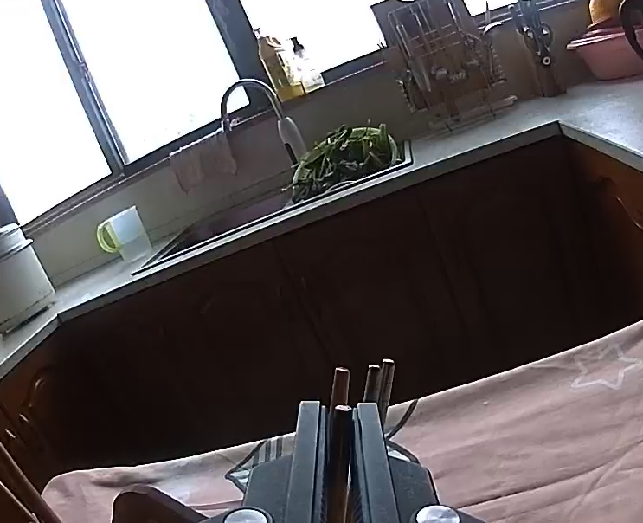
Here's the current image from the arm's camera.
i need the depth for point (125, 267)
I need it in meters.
1.58 m

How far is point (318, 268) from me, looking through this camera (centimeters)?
125 cm

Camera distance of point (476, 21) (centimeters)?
138 cm

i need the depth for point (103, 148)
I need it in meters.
2.00 m

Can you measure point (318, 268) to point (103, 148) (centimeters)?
125 cm

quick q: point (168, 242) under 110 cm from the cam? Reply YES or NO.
NO

